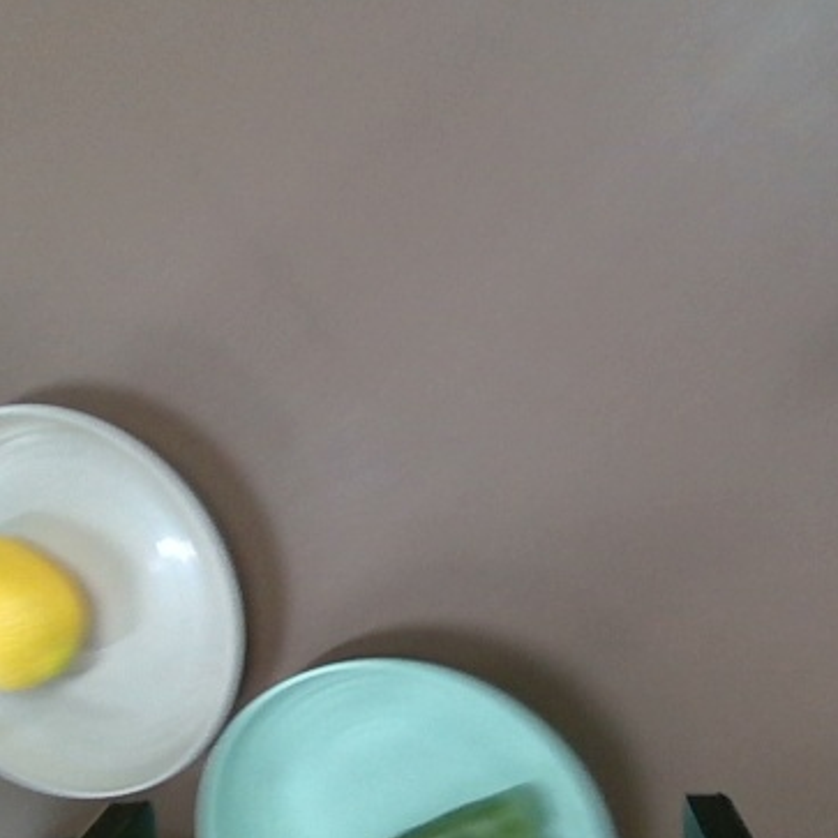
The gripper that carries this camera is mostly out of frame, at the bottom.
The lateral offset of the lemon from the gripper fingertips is 20.5 cm left.
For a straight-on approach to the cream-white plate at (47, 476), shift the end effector 19.1 cm left and 3.2 cm up.
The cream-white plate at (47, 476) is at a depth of 41.8 cm.
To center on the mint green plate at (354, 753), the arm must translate left.
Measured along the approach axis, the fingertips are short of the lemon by 24.0 cm.
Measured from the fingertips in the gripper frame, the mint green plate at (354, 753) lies 4.5 cm left, 9.2 cm down and 23.4 cm forward.
